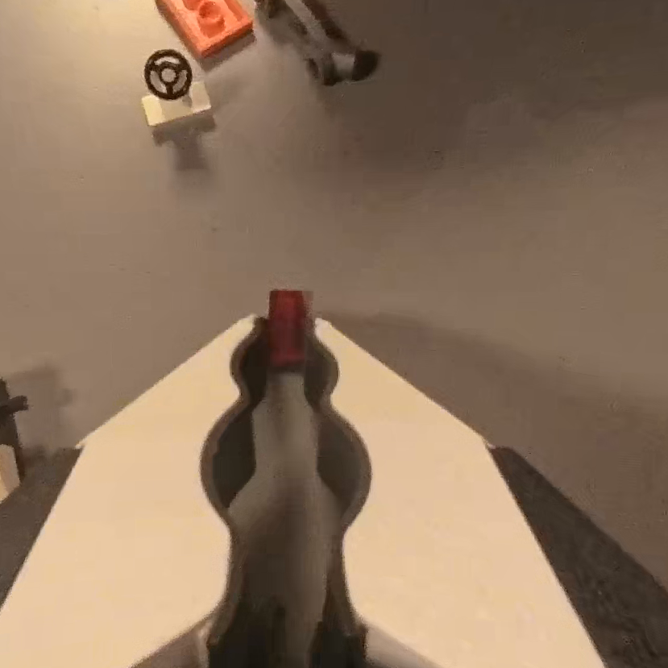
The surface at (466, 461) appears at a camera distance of 9.4 cm.
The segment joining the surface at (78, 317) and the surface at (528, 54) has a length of 13.2 cm.
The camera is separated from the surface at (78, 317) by 15.3 cm.
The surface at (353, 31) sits 17.7 cm from the camera.
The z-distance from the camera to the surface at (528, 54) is 17.9 cm.
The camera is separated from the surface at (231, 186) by 16.4 cm.
